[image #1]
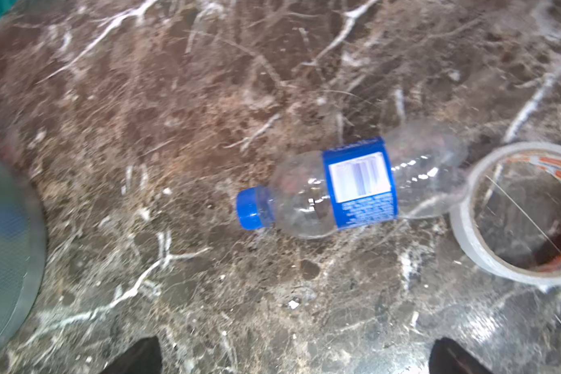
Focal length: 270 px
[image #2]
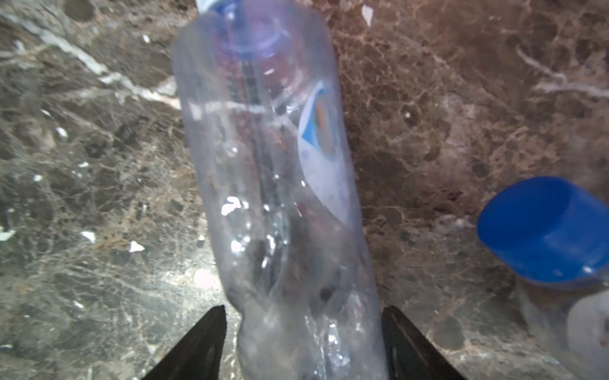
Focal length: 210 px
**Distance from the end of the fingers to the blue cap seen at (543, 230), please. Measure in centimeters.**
9.0 centimetres in a straight line.

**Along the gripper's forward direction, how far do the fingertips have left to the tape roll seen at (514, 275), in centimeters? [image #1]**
Approx. 7.6 centimetres.

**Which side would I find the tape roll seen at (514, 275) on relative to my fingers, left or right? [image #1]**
Right for the tape roll seen at (514, 275).

